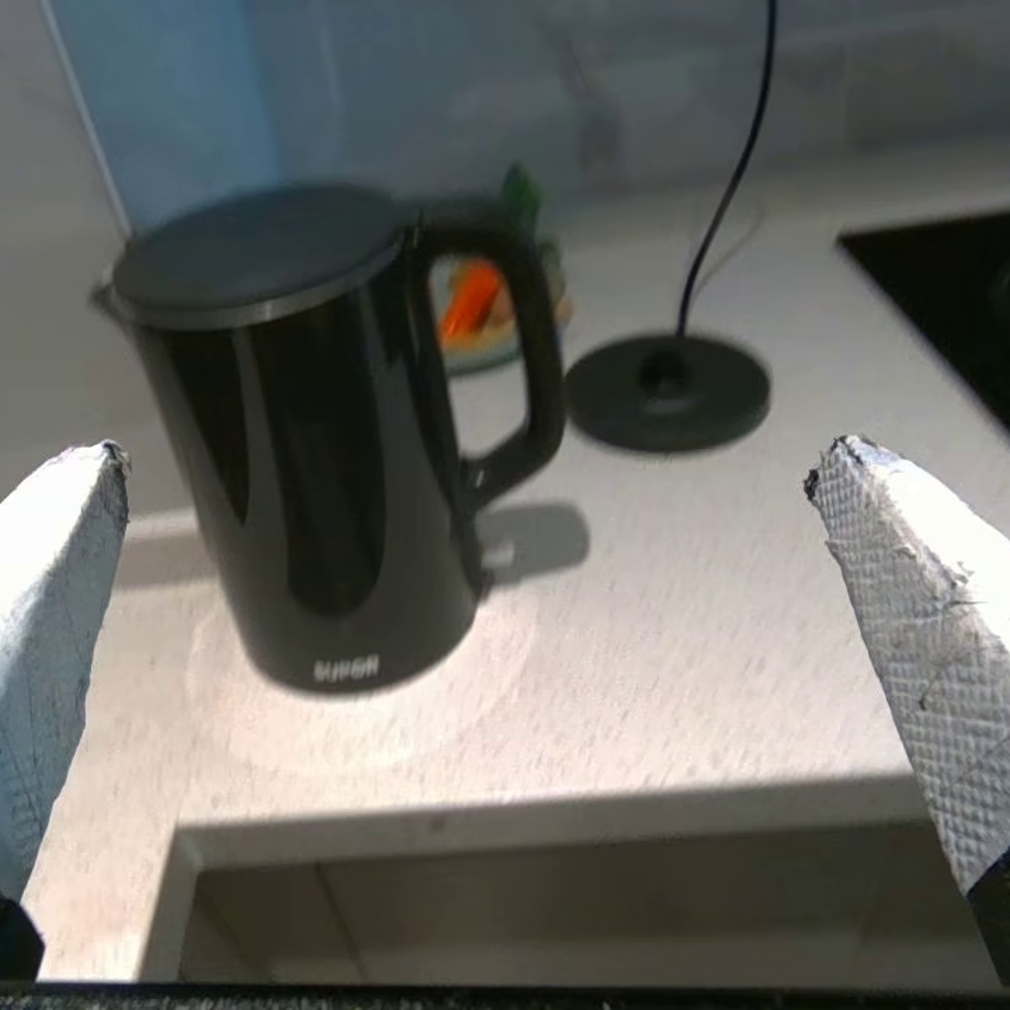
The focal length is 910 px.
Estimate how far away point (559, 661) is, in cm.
47.5
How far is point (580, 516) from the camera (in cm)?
56.0
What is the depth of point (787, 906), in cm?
47.3
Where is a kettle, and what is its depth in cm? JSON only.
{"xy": [270, 303], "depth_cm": 35.7}
